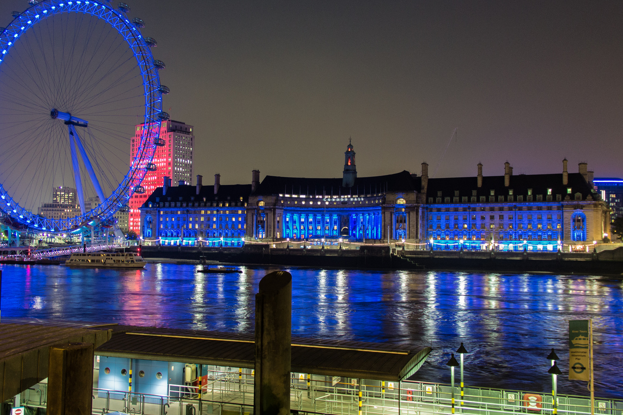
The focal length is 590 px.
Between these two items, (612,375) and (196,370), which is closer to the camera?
(196,370)

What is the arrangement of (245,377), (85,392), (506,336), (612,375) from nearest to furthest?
(85,392), (245,377), (612,375), (506,336)

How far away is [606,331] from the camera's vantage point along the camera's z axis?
44341 millimetres

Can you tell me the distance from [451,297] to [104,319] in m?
37.8

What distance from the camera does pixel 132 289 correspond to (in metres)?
75.0

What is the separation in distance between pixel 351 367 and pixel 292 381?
293cm

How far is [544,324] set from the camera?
155 feet

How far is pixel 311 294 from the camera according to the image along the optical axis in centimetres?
7048

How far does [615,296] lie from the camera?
68515 mm

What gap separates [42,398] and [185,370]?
4800mm

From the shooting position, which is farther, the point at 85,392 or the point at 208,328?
the point at 208,328

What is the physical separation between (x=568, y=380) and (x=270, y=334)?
21165mm

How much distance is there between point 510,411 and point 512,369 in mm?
13063

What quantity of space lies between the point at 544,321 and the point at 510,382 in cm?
2230

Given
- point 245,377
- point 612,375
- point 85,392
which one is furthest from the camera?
point 612,375

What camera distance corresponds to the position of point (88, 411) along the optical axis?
11.3m

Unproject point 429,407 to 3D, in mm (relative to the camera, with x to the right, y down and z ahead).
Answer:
(3893, 6612, 19612)

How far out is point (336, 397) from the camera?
62.9 feet

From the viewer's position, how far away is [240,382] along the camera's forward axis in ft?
62.5

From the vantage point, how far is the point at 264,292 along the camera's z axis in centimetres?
1539

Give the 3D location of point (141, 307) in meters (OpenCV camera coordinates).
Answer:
(-16.07, 9.50, 55.57)

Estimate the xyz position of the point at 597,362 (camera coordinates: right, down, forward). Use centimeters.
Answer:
(1628, 884, 3396)
